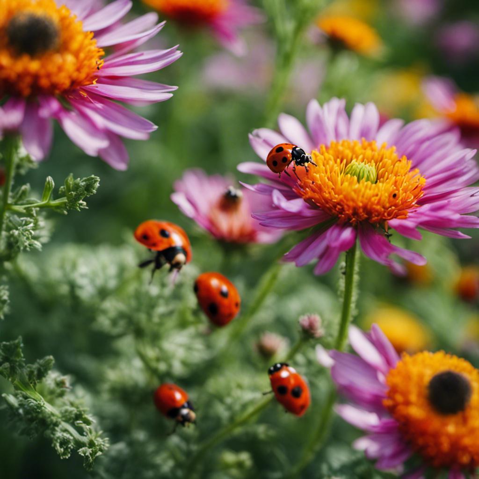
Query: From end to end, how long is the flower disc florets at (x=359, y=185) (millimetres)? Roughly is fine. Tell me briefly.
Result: A ruler laid along the flower disc florets at (x=359, y=185) would read about 16 mm.
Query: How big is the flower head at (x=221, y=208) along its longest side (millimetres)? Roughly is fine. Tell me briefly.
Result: At full length, the flower head at (x=221, y=208) measures close to 20 mm.
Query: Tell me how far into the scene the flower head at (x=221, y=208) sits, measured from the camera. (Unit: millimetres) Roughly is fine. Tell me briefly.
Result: Relative to the camera, the flower head at (x=221, y=208) sits at a depth of 134 mm.
